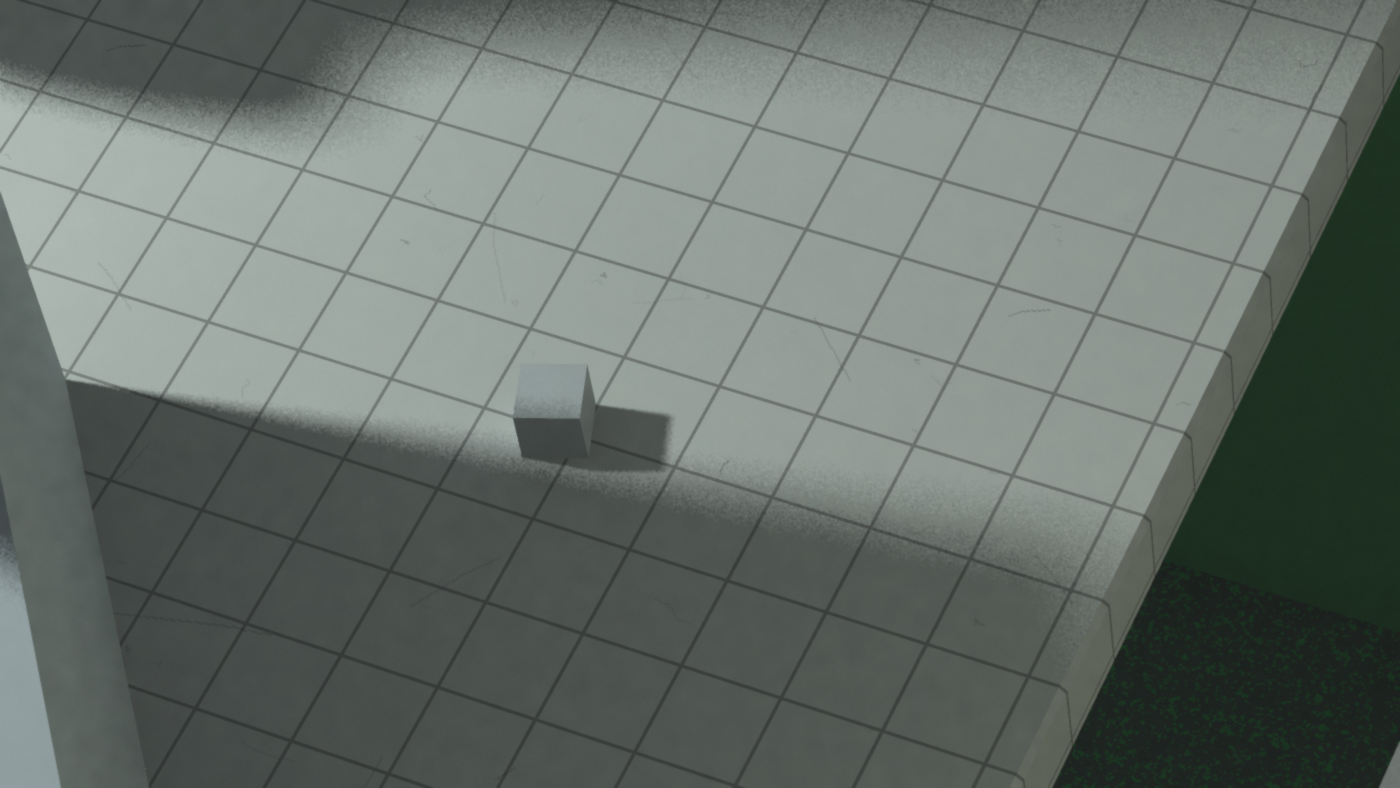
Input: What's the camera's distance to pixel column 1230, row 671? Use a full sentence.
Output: The photo places pixel column 1230, row 671 at a depth of 2.56 metres.
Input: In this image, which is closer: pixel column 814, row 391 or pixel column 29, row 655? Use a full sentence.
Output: Weighing pixel column 814, row 391 against pixel column 29, row 655 for camera distance, the nearer is pixel column 29, row 655.
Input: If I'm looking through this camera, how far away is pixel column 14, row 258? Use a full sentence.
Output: The range from the camera to pixel column 14, row 258 is 1.45 metres.
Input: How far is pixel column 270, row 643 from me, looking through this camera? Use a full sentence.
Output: The distance from the camera to pixel column 270, row 643 is 1.47 metres.
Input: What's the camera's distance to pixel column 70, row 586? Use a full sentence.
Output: The distance from the camera to pixel column 70, row 586 comes out to 1.35 metres.
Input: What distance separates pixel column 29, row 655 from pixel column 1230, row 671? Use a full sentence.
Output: distance from pixel column 29, row 655 to pixel column 1230, row 671 is roughly 1.43 metres
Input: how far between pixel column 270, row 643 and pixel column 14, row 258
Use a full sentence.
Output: In the real scene, pixel column 270, row 643 and pixel column 14, row 258 are separated by 0.13 metres, point to point.
